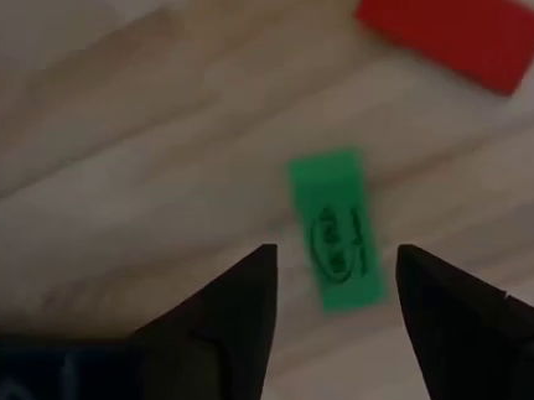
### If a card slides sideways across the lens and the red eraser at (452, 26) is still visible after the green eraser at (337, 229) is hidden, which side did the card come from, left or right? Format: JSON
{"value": "left"}

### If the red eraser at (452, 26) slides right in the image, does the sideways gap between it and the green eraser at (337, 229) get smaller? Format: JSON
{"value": "no"}

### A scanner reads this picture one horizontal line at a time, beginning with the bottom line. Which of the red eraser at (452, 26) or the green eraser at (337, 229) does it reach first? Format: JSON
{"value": "the green eraser"}

